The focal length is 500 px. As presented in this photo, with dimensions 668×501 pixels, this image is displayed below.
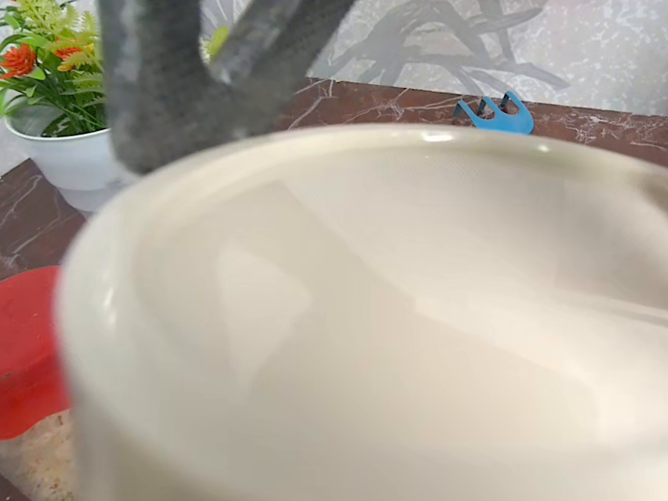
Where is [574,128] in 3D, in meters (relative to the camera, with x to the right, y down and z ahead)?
(0.276, -0.130, 0.528)

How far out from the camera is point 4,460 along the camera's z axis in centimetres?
28.4

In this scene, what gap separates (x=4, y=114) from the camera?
443 mm

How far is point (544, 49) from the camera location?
0.587 m

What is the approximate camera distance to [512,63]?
619mm

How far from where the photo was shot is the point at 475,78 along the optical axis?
656 millimetres

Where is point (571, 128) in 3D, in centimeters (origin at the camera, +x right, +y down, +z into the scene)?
(27.4, -13.0, 52.9)

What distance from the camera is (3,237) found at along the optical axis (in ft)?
1.832

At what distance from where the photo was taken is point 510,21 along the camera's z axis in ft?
1.916

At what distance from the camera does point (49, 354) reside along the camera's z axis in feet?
0.863

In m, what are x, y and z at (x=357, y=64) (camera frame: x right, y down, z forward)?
(0.035, -0.253, 0.722)

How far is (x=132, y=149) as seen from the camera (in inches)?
2.71
